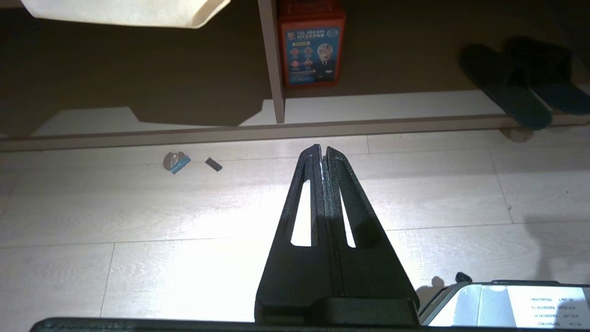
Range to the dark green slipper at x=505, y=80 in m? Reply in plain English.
Roughly 0.698 metres.
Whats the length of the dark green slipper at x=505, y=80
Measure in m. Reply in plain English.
My estimate is 0.270 metres.
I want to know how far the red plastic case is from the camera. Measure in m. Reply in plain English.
Somewhere near 0.618 metres.
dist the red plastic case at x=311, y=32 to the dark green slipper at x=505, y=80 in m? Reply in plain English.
It comes to 0.471 metres.
